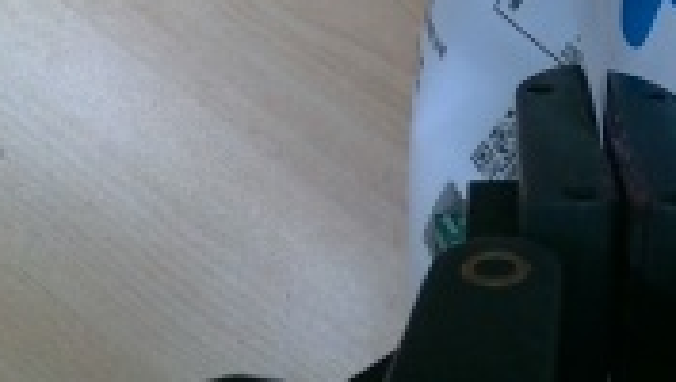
Can you estimate how far pixel (1,364) is from pixel (135,219)? [inches] No need to be exact.
Answer:
The distance is about 2 inches.
Which of pixel (612,181) or pixel (1,364) is the shorter distance from the camera?
Answer:
That's pixel (612,181).
camera to pixel (135,219) distance pls
[inches] No need to be exact.
Answer:
It's 9 inches away.
Is distance camera to pixel (364,280) smaller than 20 inches? (Y/N)
Answer:
Y
What distance is pixel (315,208) from the camera at? [inches] No need to be exact.
Answer:
Depth: 8 inches.
Tell me how far into the scene pixel (490,131) sits, measured from the camera. [inches] No need to be exact.
Answer:
Looks like 5 inches.
